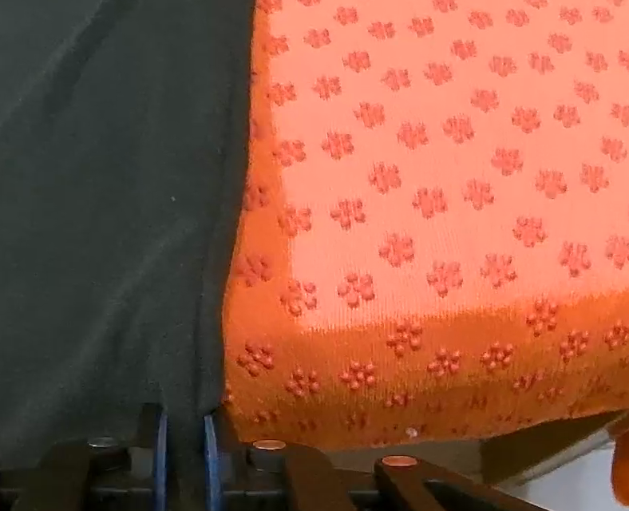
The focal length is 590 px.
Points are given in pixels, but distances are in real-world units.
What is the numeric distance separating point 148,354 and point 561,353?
13.2 cm

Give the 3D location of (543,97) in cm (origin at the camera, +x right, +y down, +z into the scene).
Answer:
(9.2, -6.1, 21.8)

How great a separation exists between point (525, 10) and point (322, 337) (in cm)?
17.6

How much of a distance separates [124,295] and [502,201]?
0.425 feet

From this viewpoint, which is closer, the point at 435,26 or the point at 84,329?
the point at 84,329

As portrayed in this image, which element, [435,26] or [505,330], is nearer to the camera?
[505,330]

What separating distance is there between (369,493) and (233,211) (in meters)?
0.12

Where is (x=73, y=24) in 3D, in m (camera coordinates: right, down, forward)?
(-0.112, -0.114, 0.257)

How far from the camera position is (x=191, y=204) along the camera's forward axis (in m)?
0.20

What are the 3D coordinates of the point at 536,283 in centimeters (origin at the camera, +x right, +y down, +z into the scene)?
(7.1, 0.8, 18.1)

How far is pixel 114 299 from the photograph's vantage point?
0.608 feet

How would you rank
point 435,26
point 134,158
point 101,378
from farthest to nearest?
1. point 435,26
2. point 134,158
3. point 101,378

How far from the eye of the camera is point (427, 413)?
19.6cm

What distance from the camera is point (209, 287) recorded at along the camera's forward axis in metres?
0.18

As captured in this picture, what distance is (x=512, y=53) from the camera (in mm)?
230

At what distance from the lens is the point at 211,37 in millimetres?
239

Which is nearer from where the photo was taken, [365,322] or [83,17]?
[365,322]

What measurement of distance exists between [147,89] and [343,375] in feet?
0.45

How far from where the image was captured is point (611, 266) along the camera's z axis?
18.2 cm

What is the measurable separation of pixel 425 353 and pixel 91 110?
160 mm

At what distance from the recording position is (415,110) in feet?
0.71

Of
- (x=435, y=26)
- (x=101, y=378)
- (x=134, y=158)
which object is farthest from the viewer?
(x=435, y=26)

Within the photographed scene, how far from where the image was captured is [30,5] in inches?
10.61
